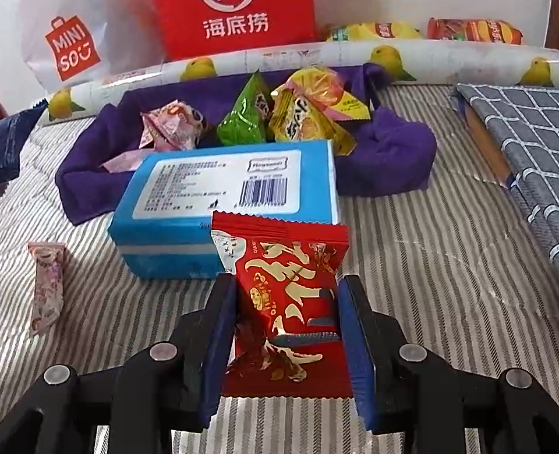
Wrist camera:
The blue packet near (x=2, y=146) appears at a camera distance of 15 cm.
The blue tissue box near (x=223, y=198) appears at a camera distance of 23 cm.
The small pink packet near (x=47, y=286) appears at a camera distance of 25 cm.
The white plastic bag near (x=72, y=6) appears at a camera distance of 39 cm.
The red snack packet near (x=287, y=286) appears at a camera distance of 12 cm.
The green packet near (x=247, y=117) appears at a camera distance of 34 cm.
Looking through the camera, the purple towel near (x=398, y=152) is about 28 cm away.
